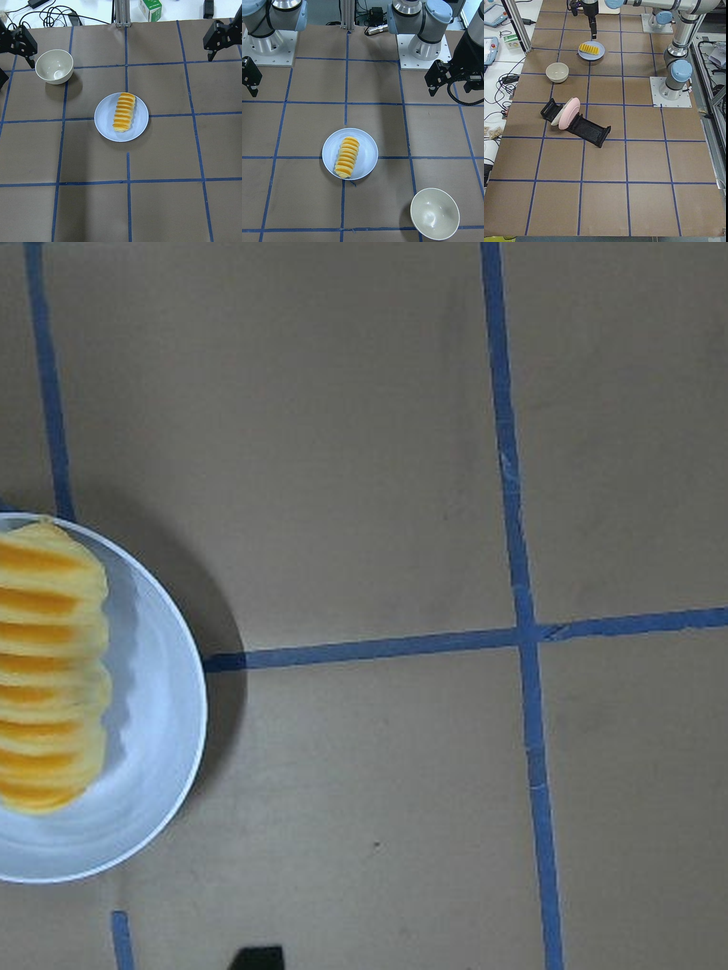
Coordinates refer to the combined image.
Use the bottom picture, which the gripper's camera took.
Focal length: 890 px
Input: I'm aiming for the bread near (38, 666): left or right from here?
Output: left
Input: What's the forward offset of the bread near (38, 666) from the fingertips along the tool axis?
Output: roughly 289 mm
